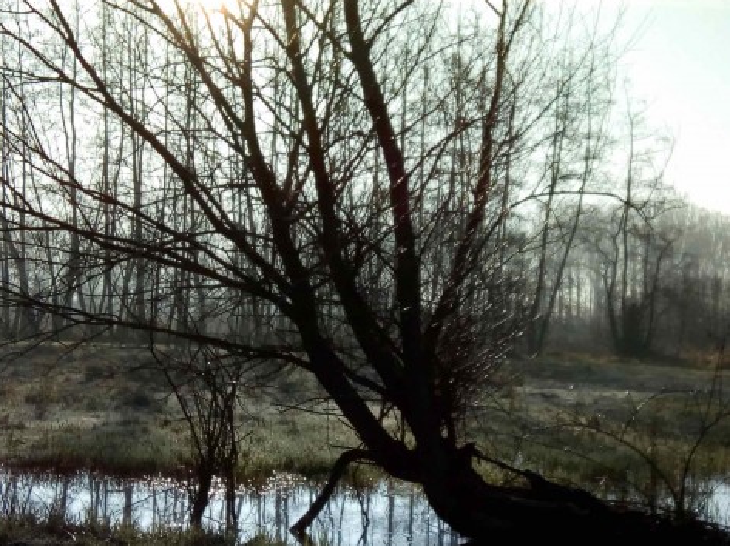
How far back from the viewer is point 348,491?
1433 cm

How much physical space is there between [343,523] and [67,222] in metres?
4.96

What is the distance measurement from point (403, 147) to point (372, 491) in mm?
6131

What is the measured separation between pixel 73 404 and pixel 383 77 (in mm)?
12330

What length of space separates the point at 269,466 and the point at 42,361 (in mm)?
11148

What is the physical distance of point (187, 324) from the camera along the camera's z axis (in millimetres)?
9771

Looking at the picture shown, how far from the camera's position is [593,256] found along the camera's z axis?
68.3 meters

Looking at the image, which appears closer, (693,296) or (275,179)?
(275,179)

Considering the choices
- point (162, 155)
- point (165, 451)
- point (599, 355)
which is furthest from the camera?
point (599, 355)

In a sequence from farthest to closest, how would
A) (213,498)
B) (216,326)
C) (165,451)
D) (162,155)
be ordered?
1. (165,451)
2. (213,498)
3. (216,326)
4. (162,155)

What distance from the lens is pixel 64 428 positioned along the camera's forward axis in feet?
58.2

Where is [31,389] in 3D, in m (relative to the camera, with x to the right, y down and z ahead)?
(-5.73, 2.02, 21.74)

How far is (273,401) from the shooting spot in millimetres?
11498

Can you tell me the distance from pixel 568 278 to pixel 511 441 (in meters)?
55.0

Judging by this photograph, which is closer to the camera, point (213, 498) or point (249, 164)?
point (249, 164)

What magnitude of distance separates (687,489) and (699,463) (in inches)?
127

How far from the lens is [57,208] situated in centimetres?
917

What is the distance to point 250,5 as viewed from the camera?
8988mm

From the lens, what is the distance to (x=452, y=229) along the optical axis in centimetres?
993

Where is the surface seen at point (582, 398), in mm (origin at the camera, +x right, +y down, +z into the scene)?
(4513, 2606, 25541)

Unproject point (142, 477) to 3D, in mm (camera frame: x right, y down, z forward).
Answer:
(-2602, 2403, 14668)

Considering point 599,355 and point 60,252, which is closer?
point 60,252

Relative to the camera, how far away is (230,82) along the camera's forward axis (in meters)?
9.03
